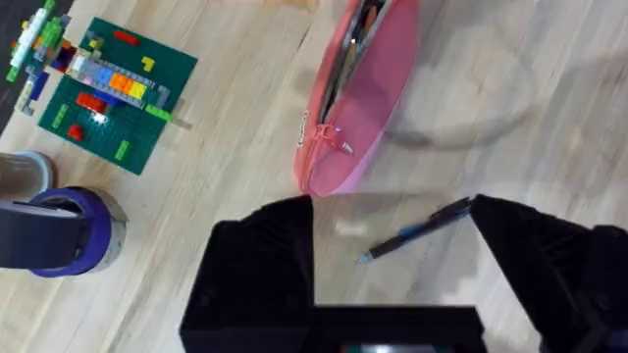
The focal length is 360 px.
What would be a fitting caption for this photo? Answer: A gripper hovers over a pale wooden table holding a pen, a zippered case and a toy-brick build.
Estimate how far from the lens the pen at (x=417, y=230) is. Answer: Close to 0.379 metres.
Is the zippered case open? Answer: Yes, the zippered case is open.
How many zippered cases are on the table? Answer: There is one zippered case on the table.
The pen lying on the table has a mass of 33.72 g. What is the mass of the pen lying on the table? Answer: The pen has a mass of 33.72 g.
